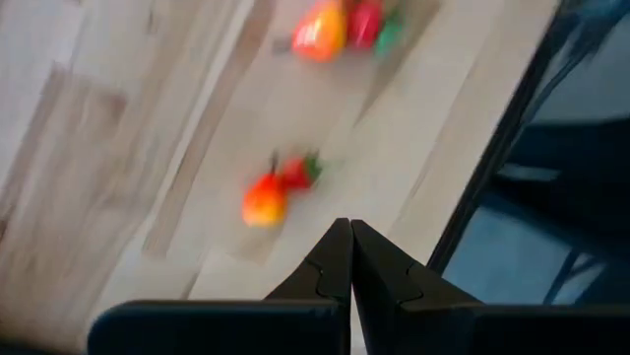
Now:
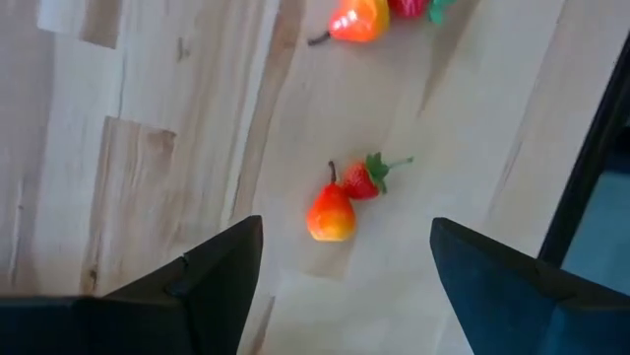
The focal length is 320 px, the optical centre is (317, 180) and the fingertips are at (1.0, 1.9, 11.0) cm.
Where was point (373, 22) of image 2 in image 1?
[329, 46]
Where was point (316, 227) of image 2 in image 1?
[251, 210]
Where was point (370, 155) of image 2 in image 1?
[311, 149]
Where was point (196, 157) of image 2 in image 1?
[145, 127]
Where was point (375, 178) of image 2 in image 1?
[311, 171]
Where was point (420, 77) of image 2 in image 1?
[360, 98]
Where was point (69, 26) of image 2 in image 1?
out of view
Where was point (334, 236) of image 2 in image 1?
[264, 222]
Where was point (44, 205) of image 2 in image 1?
out of view
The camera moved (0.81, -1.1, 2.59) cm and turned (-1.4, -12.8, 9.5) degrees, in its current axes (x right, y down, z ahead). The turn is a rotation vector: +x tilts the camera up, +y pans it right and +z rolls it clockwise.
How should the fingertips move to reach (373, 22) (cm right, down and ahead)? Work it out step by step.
Match in image 1: (329, 46)
Lens distortion: small
Corrected for the turn = (329, 46) rotated by (1.4, 12.8, -9.5) degrees = (378, 27)
Parallax in x = 378 - 373 = 5 px, too small to triangulate
Estimated depth ~ 17.4 cm
Right of the camera = (x - centre x) * depth / focal length = (373 - 317) * 17.4 / 320 = 3.0 cm
Down from the camera = (y - centre y) * depth / focal length = (22 - 180) * 17.4 / 320 = -8.6 cm
Offset = (right, down, depth) - fingertips = (3.0, -8.6, 17.4) - (1.0, 1.9, 11.0) = (2.0, -10.5, 6.4) cm
Would the fingertips close on that exact spot? no
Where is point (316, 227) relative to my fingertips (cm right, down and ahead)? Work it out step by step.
Match in image 1: (251, 210)
Lens distortion: small
Corrected for the turn = (251, 210) rotated by (1.4, 12.8, -9.5) degrees = (328, 206)
Parallax in y = 206 - 227 = -21 px
Pixels from centre = 206 - 180 = 26 px
Depth = (focal length * move down - pixels from centre * move ahead) / parallax = (320 * (-1.1) - 26 * 2.59) / (-21) = (-352 - 67.34) / (-21) = -419.34 / (-21) = 20.0 cm
Right of the camera = (x - centre x) * depth / focal length = (316 - 317) * 20.0 / 320 = -0.1 cm
Down from the camera = (y - centre y) * depth / focal length = (227 - 180) * 20.0 / 320 = 2.9 cm
Offset = (right, down, depth) - fingertips = (-0.1, 2.9, 20.0) - (1.0, 1.9, 11.0) = (-1.1, 1.0, 9.0) cm
Would the fingertips close on that exact spot? no
